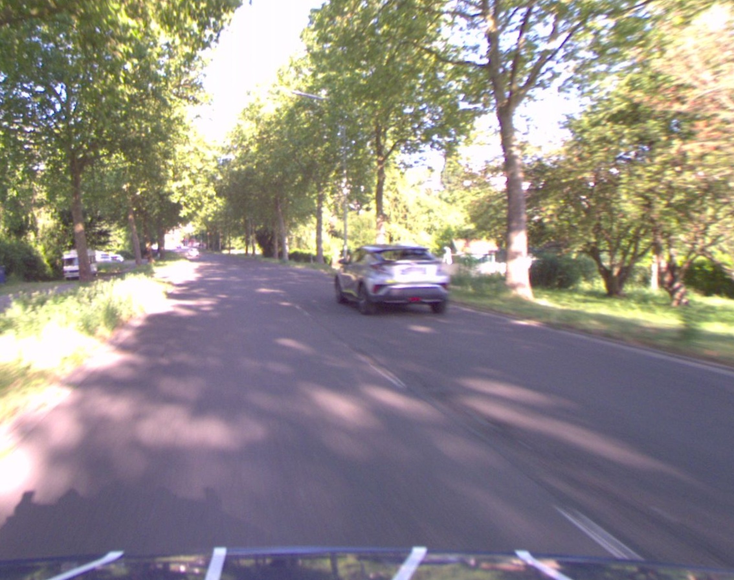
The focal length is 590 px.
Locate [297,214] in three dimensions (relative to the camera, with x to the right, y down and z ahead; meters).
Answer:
(-7.87, -7.99, 62.15)

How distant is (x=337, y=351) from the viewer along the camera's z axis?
916 cm

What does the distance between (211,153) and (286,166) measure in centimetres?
587

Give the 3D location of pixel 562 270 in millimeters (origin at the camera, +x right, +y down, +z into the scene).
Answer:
(9864, -1138, 35721)

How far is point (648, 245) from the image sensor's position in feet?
99.0

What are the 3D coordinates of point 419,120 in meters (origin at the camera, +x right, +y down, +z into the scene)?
(2.21, -8.50, 30.46)

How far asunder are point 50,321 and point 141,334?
6.16 ft

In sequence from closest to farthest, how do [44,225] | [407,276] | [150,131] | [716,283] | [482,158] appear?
1. [407,276]
2. [150,131]
3. [482,158]
4. [716,283]
5. [44,225]

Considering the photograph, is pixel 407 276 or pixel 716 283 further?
pixel 716 283

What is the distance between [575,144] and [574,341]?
14594mm

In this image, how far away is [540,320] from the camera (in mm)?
12230

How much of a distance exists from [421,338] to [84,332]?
222 inches

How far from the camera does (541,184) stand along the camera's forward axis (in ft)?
88.6

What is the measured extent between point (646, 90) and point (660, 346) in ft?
52.9

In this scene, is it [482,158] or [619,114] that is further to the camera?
[482,158]

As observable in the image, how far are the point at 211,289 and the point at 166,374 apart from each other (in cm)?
1474

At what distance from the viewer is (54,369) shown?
694 cm

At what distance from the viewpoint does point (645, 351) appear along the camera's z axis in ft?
30.6

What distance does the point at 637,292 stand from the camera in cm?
3080

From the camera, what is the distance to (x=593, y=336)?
10.4 m

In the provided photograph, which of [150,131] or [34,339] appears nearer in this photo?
[34,339]

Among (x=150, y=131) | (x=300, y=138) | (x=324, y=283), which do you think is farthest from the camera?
(x=300, y=138)

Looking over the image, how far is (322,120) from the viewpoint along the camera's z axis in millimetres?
33084
